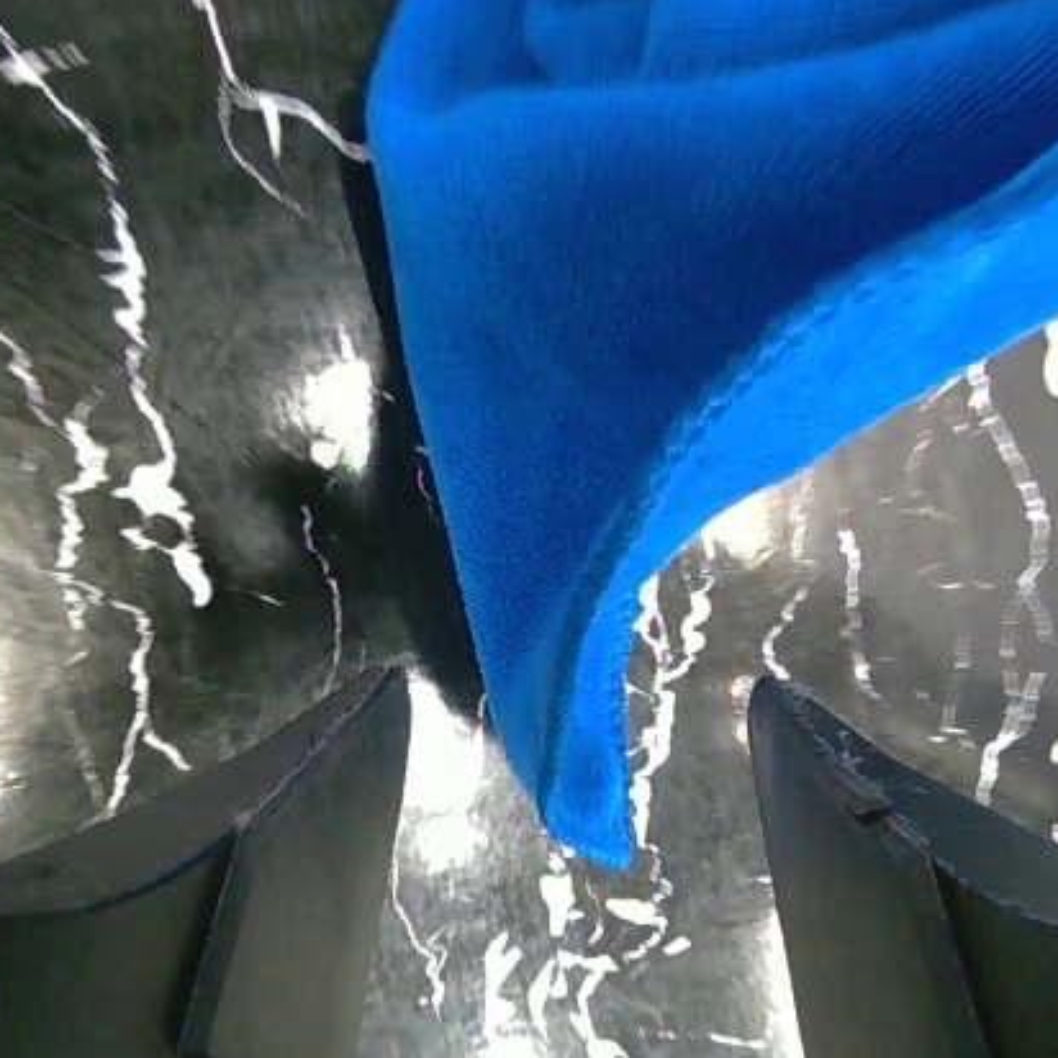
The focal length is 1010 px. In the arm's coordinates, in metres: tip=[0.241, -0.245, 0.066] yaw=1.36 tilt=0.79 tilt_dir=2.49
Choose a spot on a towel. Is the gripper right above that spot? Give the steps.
Towel: pixel (635, 199)
Spot straight below the gripper: (463, 628)
Offset right in the picture ~ 0.004 m
Offset up in the picture ~ 0.071 m
Picture right, in the arm's axes = (cos(yaw), sin(yaw)) = (cos(1.36), sin(1.36)) = (0.209, 0.978)
Picture up, in the arm's axes = (-sin(yaw), cos(yaw)) = (-0.978, 0.209)
Move = offset right * picture right + offset up * picture up = 0.004 * (0.209, 0.978) + 0.071 * (-0.978, 0.209) = (-0.069, 0.019) m
Target = tip + move = (0.241, -0.245) + (-0.069, 0.019) = (0.172, -0.226) m
Length of the move = sqrt((-0.069)**2 + 0.019**2) = 0.072 m
Lined up (within 0.02 m)? 0.072 >= 0.02, so no
